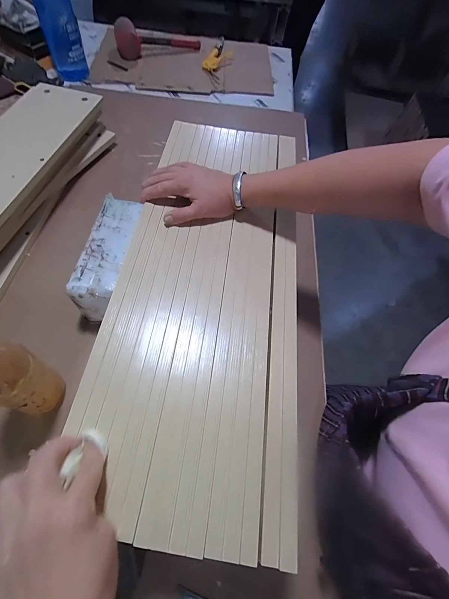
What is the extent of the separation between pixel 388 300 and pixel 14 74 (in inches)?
81.70

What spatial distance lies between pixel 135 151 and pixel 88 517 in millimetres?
817

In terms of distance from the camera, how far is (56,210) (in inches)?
25.41

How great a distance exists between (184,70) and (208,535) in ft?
4.275

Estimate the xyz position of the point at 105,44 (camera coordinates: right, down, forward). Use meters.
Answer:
(-0.451, -0.939, 1.063)

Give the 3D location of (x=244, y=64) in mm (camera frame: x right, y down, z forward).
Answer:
(66, -854, 1084)

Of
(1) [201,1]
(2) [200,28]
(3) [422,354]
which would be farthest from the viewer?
(2) [200,28]

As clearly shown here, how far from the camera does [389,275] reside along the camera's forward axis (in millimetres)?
1686

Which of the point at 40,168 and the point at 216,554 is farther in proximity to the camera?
the point at 40,168

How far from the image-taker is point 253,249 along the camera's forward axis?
404mm

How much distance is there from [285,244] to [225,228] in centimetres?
9.0

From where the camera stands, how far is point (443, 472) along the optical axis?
19.0 cm

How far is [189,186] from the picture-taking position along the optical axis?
1.292 ft

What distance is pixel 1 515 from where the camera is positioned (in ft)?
0.557

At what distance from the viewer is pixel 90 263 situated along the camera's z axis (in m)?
0.430

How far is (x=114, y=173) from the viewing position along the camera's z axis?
71.2 cm

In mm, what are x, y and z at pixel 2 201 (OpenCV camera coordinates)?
(-415, -179, 488)

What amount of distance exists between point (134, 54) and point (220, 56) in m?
0.329

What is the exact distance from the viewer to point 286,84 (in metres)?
1.121

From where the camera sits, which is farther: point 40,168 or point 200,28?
point 200,28

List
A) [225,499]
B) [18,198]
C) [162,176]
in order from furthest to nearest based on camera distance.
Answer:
[18,198] → [162,176] → [225,499]

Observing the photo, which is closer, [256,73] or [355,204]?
[355,204]

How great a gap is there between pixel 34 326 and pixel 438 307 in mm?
2069
